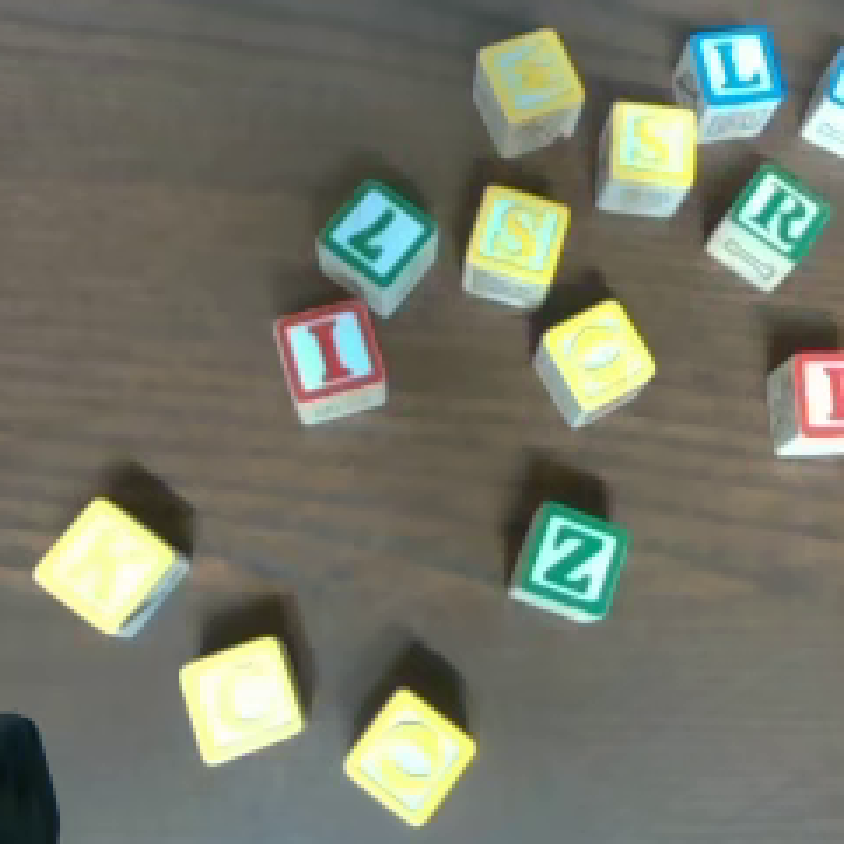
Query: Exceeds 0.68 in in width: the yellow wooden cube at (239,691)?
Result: Yes.
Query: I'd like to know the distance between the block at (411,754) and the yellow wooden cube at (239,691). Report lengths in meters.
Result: 0.054 m
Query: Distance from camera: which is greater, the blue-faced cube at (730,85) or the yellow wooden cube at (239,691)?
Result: Probably the blue-faced cube.
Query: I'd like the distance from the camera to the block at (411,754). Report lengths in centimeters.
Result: 34.0 cm, roughly.
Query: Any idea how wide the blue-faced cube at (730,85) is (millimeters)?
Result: 40 mm or so.
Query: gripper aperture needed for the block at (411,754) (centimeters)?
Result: Around 3.0 cm, I'd say.
